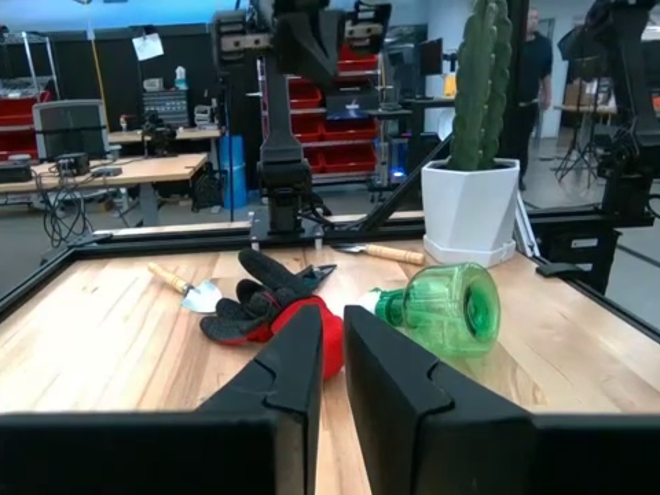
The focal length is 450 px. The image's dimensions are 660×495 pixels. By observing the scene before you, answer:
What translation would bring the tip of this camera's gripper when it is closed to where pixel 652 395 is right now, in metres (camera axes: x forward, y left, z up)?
(0.279, -0.266, -0.103)

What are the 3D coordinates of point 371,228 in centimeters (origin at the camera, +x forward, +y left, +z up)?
(78.1, -7.1, 3.2)

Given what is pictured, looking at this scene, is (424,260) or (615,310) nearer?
(615,310)

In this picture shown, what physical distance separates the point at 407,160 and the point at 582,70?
2.54 metres

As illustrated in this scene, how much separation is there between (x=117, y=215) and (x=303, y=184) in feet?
10.33

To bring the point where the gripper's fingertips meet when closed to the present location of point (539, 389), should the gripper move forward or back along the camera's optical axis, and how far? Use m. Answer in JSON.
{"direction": "forward", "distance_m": 0.285}

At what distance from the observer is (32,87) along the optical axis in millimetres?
4361

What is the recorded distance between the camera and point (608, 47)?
0.77 metres

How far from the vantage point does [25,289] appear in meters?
0.59

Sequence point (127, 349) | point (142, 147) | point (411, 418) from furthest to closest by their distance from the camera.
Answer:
point (142, 147), point (127, 349), point (411, 418)

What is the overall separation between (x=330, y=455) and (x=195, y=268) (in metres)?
0.43

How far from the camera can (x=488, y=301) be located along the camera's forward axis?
0.42 meters

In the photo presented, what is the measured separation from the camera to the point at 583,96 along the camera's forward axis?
17.034ft

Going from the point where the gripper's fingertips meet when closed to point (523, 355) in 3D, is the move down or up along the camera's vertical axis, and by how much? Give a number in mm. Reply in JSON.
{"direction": "down", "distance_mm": 85}

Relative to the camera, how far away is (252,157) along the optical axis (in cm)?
463.4

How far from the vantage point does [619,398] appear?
0.39 meters

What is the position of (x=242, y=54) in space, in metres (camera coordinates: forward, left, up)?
(0.431, 0.086, 0.189)

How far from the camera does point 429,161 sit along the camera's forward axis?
0.74 m

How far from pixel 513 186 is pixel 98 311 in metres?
0.58

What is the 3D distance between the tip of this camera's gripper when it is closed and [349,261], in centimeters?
58.5

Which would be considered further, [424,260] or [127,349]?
[424,260]

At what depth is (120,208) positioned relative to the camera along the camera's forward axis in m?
3.44

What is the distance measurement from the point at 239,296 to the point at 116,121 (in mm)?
4990

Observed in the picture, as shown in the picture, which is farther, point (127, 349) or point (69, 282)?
point (69, 282)

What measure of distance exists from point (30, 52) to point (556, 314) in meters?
5.41

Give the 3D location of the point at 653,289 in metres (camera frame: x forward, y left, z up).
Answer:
(2.572, -1.771, -0.231)

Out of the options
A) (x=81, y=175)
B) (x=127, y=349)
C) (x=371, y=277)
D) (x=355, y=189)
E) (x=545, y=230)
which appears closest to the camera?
(x=127, y=349)
